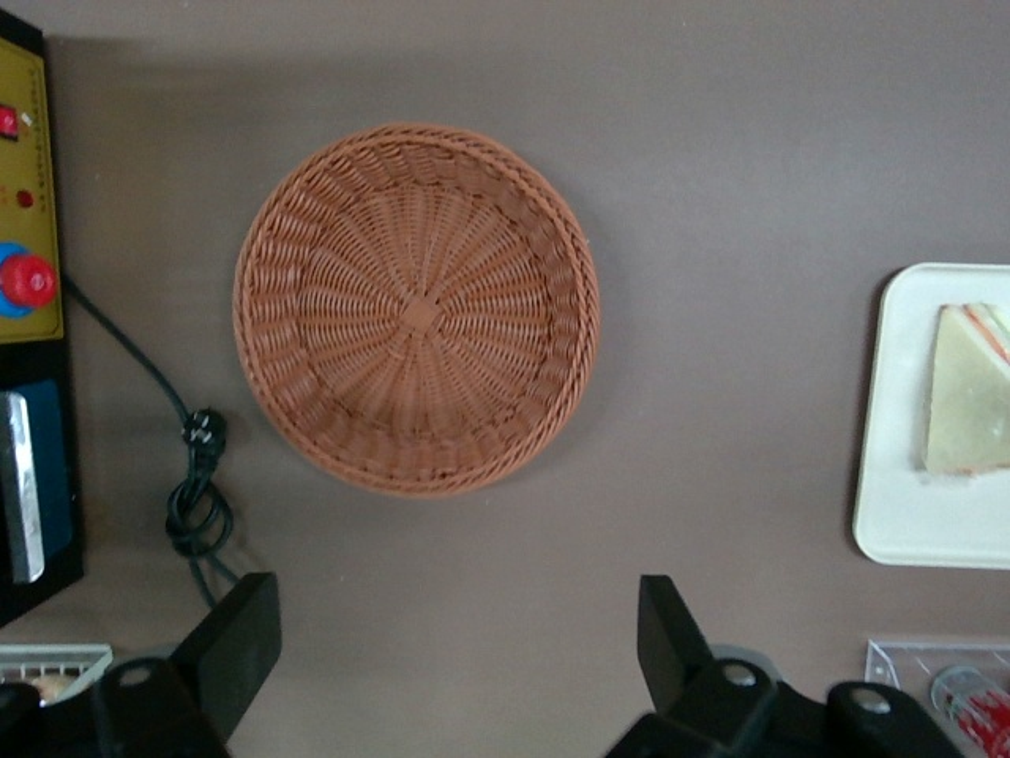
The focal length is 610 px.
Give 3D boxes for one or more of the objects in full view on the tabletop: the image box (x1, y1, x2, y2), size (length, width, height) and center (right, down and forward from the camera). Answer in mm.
1. round wicker basket: [234, 123, 600, 497], [285, 281, 54], [-71, -52, 513] mm

